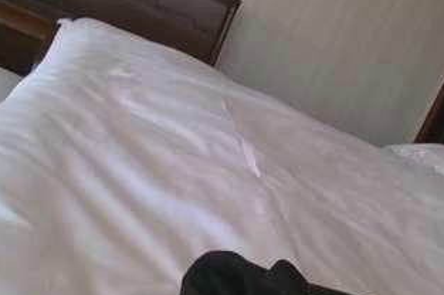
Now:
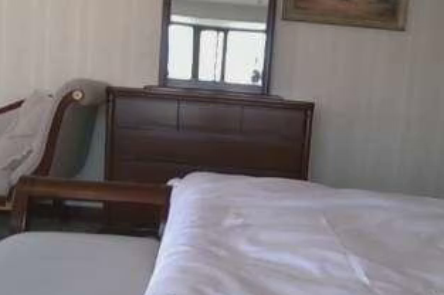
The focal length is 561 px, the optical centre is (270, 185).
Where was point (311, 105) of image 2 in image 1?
[237, 2]
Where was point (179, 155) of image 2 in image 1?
[79, 6]
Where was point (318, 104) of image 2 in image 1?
[244, 4]
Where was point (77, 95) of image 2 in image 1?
out of view
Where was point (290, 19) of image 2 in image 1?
out of view
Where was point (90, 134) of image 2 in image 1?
out of view
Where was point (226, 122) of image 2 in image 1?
out of view
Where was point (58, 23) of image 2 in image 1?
out of view
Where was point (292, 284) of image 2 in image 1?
[172, 150]
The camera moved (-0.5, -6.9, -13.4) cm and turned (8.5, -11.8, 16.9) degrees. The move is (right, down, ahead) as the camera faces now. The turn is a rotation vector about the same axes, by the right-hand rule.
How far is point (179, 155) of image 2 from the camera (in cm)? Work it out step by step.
Same point in image 1: (79, 6)
Lens distortion: small
Corrected for the turn = (79, 6) rotated by (-8.5, 11.8, -16.9) degrees = (175, 141)
Disparity in y = 141 - 155 = -14 px
Pixels from centre = 141 - 185 = -44 px
Depth = (focal length * move down - pixels from centre * move ahead) / disparity = (561 * (-6.9) - (-44) * (-13.4)) / (-14) = (-3870.9 - 589.6) / (-14) = -4460.5 / (-14) = 318.6 cm
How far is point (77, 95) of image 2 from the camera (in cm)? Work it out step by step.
Same point in image 1: out of view, so can't triangulate
Depth: about 278.7 cm
